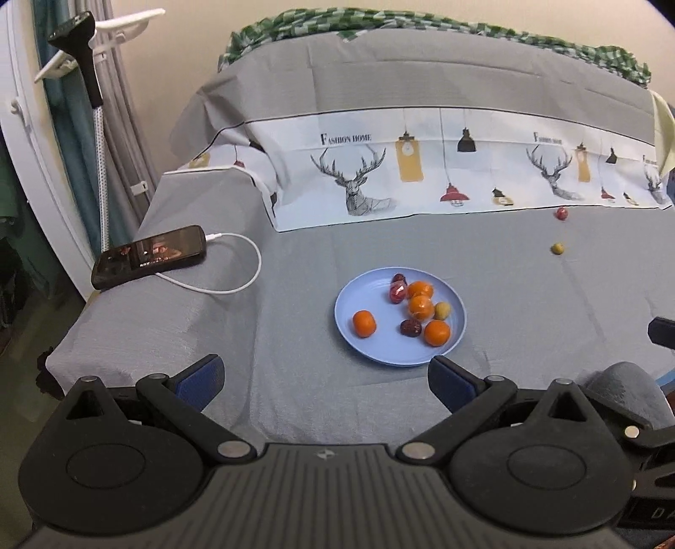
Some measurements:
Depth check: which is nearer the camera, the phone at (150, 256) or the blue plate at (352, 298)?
The phone.

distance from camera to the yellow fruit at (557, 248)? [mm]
535 mm.

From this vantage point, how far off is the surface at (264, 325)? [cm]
47.8 cm.

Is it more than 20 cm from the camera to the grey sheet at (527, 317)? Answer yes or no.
Yes.

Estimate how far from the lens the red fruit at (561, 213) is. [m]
0.615 m.

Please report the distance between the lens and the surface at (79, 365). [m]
0.240 m.

